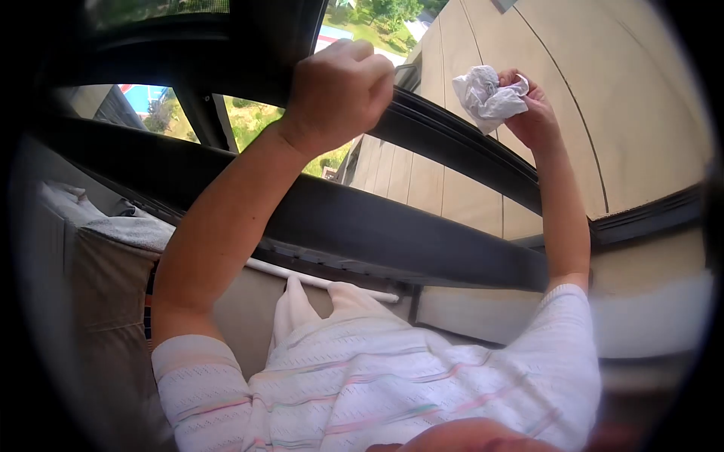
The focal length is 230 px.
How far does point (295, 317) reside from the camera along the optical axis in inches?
19.64

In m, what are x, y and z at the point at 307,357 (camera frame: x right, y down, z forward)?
(-0.069, 0.163, 0.231)

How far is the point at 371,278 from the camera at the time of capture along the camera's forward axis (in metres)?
1.243

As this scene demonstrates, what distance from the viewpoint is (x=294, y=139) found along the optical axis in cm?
17.0

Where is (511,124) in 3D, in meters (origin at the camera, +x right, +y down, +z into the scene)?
(0.191, -0.124, 0.245)

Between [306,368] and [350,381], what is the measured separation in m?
0.067

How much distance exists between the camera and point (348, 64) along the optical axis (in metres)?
0.141

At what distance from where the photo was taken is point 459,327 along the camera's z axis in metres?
0.878

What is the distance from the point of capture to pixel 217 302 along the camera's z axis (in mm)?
908

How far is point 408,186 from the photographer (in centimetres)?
219.8

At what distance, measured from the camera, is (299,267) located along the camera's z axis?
109.5 centimetres

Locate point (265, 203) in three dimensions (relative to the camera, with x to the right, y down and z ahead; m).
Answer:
(-0.082, -0.012, 0.177)

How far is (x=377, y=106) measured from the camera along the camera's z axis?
0.178 m
